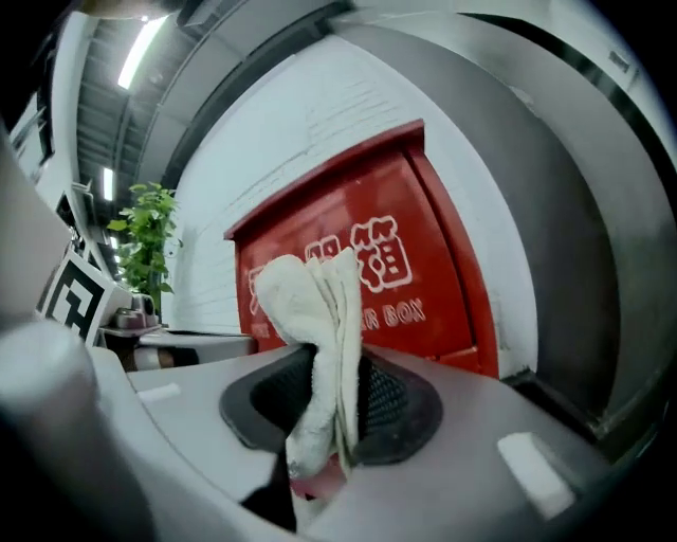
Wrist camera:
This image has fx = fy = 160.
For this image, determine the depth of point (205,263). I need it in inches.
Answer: 33.0 in, roughly.
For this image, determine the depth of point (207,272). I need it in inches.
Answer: 31.8 in, roughly.
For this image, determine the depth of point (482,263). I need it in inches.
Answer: 10.9 in, roughly.
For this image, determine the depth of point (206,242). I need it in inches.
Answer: 34.2 in, roughly.
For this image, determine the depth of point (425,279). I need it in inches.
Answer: 5.1 in, roughly.
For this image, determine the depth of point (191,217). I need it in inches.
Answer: 45.0 in, roughly.
